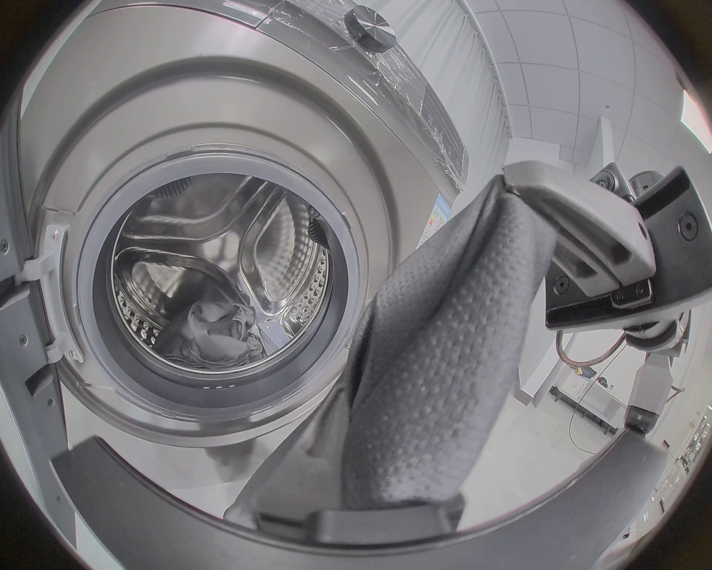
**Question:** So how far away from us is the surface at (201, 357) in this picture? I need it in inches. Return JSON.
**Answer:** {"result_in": 10.4}

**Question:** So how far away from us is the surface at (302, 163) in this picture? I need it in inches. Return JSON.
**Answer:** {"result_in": 6.1}

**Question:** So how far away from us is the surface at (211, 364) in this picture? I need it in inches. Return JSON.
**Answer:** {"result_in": 10.9}

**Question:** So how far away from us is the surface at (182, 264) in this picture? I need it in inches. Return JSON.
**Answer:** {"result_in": 12.9}

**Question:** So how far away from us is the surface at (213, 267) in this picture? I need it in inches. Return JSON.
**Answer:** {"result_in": 14.7}

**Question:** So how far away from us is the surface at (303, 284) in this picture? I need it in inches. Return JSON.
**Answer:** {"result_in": 21.9}

